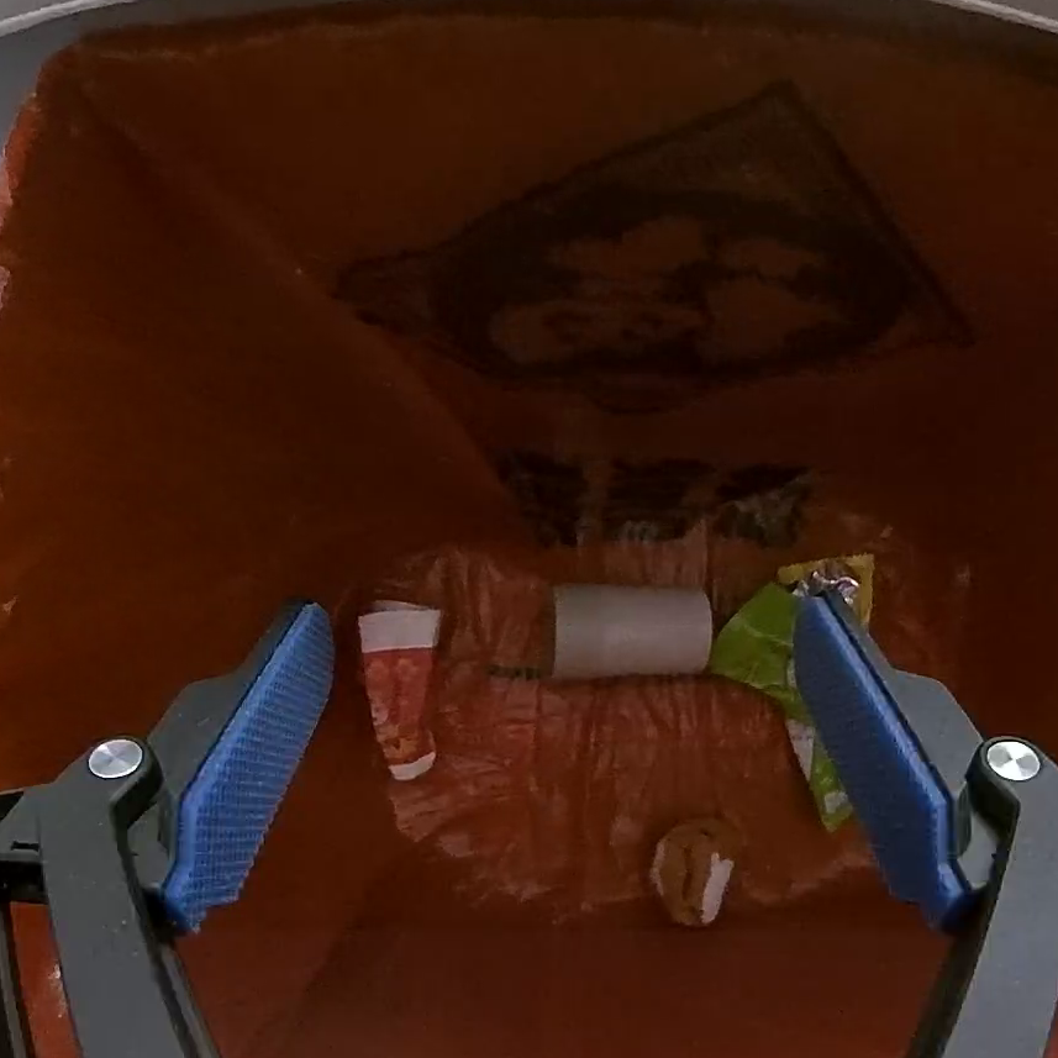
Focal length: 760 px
<question>To move the green wrapper off the picture by the shortest route, should it be slid left or right?
A. right
B. left</question>
<answer>A</answer>
<question>To slide the green wrapper toward the centre of the photo, which side of it should I push, left or right?
A. right
B. left</question>
<answer>A</answer>
<question>To nest the white paper roll onto the red-and-white tube, which horizontal direction must the white paper roll move as the camera sees it: left or right?
A. right
B. left</question>
<answer>B</answer>
<question>If the arm on the image's left takes whichever of the two is further left, which does it take, the red-and-white tube or the white paper roll?
A. the red-and-white tube
B. the white paper roll</question>
<answer>A</answer>
